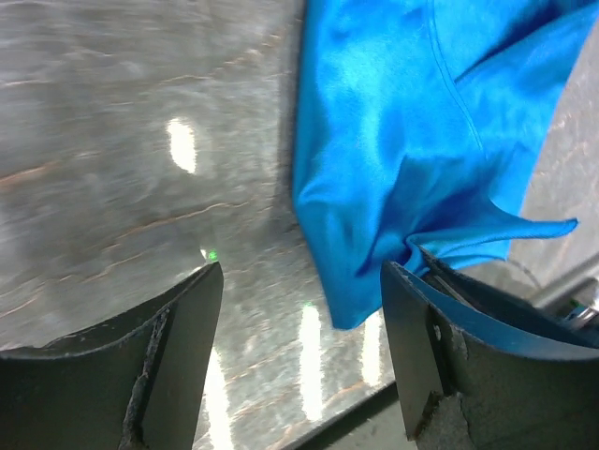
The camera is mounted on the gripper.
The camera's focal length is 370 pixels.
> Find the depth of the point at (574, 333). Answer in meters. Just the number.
0.140
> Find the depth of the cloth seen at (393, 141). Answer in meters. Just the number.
0.198
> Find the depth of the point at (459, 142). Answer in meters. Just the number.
0.229
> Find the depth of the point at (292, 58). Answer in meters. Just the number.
0.156
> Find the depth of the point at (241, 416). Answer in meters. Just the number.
0.198
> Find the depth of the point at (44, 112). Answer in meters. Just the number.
0.113
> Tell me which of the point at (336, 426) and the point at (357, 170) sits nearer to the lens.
point at (357, 170)
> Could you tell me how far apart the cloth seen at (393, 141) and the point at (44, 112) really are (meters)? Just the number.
0.155
